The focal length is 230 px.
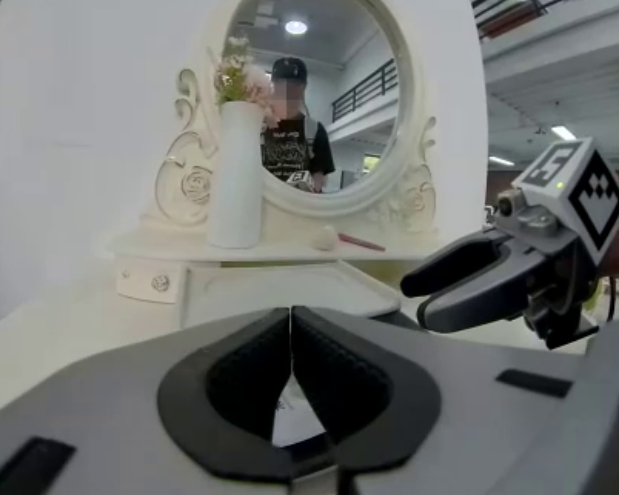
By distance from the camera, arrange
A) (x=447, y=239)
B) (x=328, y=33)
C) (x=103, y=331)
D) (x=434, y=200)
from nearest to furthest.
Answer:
1. (x=103, y=331)
2. (x=328, y=33)
3. (x=434, y=200)
4. (x=447, y=239)

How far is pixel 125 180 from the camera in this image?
1.171 ft

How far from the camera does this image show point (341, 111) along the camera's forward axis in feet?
1.574

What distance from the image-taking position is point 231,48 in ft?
0.824

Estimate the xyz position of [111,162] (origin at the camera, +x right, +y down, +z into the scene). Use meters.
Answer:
(-0.387, -0.151, 0.339)

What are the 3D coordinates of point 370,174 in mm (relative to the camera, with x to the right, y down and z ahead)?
(146, -169, 520)

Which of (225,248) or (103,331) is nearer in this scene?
(103,331)

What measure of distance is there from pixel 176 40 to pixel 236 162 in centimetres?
30.9

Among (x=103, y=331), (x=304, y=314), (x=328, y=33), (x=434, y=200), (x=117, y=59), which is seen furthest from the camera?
(x=434, y=200)

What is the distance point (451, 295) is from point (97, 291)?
1.549ft

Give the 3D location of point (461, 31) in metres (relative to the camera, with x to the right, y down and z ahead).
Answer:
(0.560, -0.715, 0.514)

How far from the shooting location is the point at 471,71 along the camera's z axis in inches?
22.22

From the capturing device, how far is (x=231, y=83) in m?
0.283

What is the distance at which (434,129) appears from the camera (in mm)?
525

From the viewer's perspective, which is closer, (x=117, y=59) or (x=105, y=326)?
(x=105, y=326)

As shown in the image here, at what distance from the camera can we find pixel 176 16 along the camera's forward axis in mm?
278

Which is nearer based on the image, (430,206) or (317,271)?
(317,271)

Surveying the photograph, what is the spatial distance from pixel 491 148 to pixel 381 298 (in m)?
6.000

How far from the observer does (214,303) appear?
0.760ft

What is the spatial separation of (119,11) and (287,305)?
0.672 metres

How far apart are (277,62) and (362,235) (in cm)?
44.3

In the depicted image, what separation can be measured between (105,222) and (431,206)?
75.9 cm

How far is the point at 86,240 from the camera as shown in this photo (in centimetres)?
36.4
